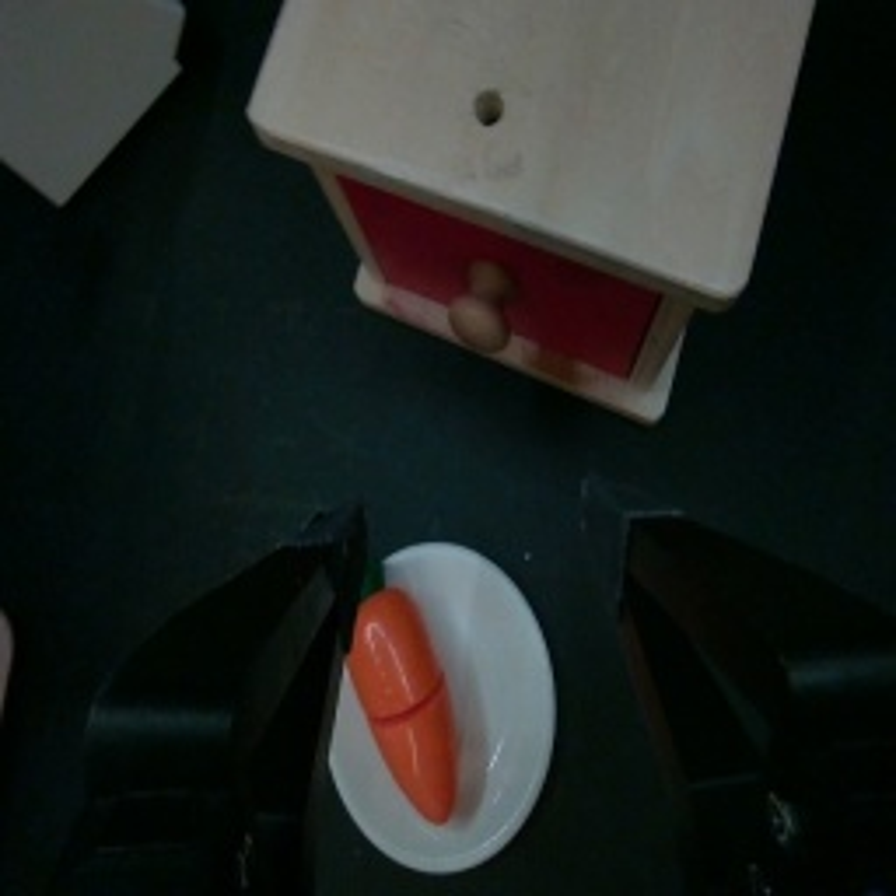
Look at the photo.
What is the distance between the camera and the carrot at x=439, y=705?
A. 135.2 cm
B. 22.2 cm
C. 40.5 cm
D. 74.0 cm
B

What is the distance between the camera and the small knob handle at x=477, y=320?
A. 4.4 cm
B. 9.4 cm
C. 20.1 cm
D. 42.9 cm
C

What is the distance between the camera and the drawer at x=540, y=124?
A. 50.2 cm
B. 15.6 cm
C. 28.0 cm
B

I'm curious how wide the carrot at x=439, y=705 is.
A. 6.9 cm
B. 1.4 cm
C. 3.1 cm
D. 0.7 cm
C

Not the pixel distance, the real one: how far is the drawer at x=540, y=124 from the small knob handle at x=477, y=320?
A. 5.8 cm
B. 8.3 cm
A

